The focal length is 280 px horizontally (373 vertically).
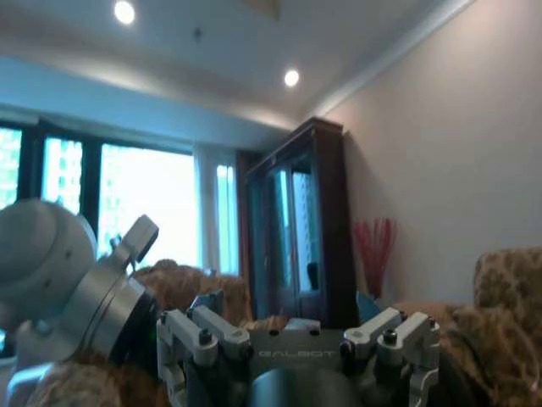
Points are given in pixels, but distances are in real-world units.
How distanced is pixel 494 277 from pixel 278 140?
282.1 cm

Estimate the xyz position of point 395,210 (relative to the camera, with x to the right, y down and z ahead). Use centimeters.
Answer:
(108.0, 1.3, 241.2)

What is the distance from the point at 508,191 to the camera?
1.729 metres

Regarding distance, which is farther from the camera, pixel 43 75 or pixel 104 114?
pixel 104 114

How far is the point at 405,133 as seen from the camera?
237.2 centimetres

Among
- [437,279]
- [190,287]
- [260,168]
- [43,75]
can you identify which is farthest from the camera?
[260,168]

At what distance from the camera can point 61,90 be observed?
257.5cm

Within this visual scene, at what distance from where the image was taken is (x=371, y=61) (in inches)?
107.41

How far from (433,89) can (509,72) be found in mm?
492

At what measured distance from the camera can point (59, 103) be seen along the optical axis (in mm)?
2798

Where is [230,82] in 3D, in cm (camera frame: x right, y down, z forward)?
(-47.0, -106.2, 308.8)

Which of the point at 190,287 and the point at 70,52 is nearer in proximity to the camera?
the point at 190,287

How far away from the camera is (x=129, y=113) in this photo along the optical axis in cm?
301.7

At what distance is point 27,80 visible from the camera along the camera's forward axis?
2.435 meters

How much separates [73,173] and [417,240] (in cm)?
395.1

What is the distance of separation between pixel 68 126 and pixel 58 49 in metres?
1.428

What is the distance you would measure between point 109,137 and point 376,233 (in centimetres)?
350.0

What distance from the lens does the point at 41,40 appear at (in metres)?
2.286

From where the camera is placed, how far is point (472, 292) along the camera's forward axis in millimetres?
1857

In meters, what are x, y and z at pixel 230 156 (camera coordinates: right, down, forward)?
(-0.664, -0.622, 4.372)

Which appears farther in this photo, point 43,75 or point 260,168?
point 260,168

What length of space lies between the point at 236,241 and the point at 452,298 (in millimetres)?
2852

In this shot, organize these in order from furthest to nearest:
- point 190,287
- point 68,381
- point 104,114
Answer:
point 104,114 → point 190,287 → point 68,381
